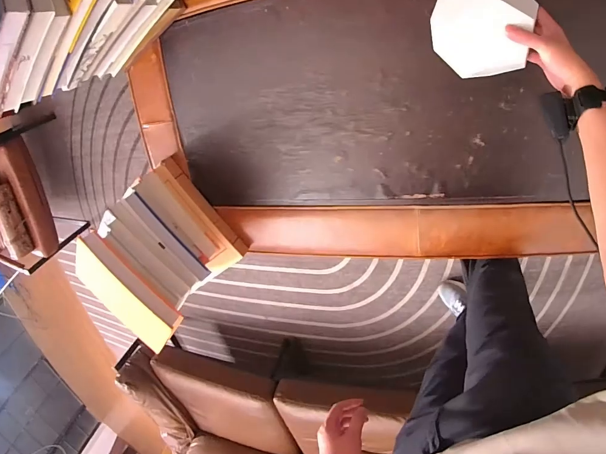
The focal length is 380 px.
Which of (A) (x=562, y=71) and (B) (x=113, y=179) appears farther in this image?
(B) (x=113, y=179)

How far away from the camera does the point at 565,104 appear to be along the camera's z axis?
15.19 inches

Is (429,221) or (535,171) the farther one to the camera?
(429,221)

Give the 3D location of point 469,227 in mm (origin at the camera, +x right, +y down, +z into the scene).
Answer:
(346, 7, 732)

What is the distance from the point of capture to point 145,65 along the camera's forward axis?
78.6cm

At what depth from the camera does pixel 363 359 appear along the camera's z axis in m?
1.694

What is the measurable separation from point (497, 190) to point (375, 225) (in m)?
0.270

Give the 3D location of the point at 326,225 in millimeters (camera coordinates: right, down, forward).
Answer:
(54, -4, 856)

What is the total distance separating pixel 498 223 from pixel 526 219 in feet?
0.207

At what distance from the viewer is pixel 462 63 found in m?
0.473

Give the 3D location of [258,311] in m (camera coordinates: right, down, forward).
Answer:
(-0.230, 0.421, 1.837)

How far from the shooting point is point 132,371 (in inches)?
63.41

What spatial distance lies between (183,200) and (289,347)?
1.168 metres

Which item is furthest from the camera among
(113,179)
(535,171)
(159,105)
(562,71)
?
(113,179)

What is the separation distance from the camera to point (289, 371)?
185.3cm

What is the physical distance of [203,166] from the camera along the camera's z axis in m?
0.897

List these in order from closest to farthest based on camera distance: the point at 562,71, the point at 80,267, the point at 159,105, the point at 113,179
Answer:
1. the point at 562,71
2. the point at 80,267
3. the point at 159,105
4. the point at 113,179

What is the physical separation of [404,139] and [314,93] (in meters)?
0.202

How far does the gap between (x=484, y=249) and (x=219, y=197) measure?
0.642m

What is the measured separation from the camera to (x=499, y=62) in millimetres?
432

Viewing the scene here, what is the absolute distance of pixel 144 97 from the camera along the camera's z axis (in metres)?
0.847

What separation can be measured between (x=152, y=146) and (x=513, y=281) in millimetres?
932
